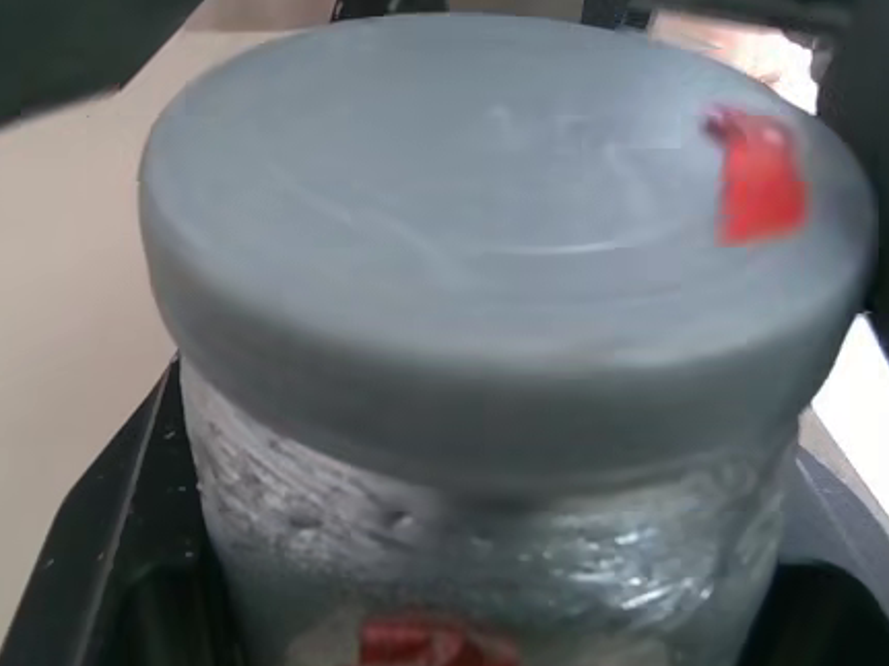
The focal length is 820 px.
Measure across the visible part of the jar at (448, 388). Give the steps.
Actual span ≈ 4.3 cm
Edge pixels: (182, 386), (814, 391)
Span in pixels = √((814 - 182)² + (391 - 386)²) = 632 px
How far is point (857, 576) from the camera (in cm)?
5.7
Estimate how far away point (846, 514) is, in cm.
6.4
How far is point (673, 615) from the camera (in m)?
0.056
